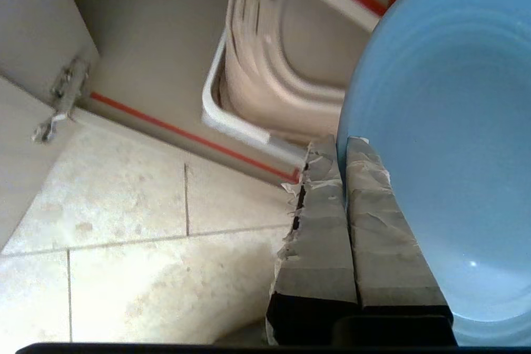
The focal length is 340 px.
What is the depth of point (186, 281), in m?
0.618
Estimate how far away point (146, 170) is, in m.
0.588
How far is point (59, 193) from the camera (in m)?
0.534
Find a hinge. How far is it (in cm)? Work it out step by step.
Pixel: (69, 84)
Edge pixels: (39, 143), (83, 60)
Apparent size = √((83 - 39)² + (143 - 60)²) = 94 px
True size ≈ 11.0 cm
Depth = focal length × true size / apparent size = 340 × 11.0 / 94 = 39.8 cm
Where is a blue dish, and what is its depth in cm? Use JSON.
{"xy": [497, 100], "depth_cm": 18.1}
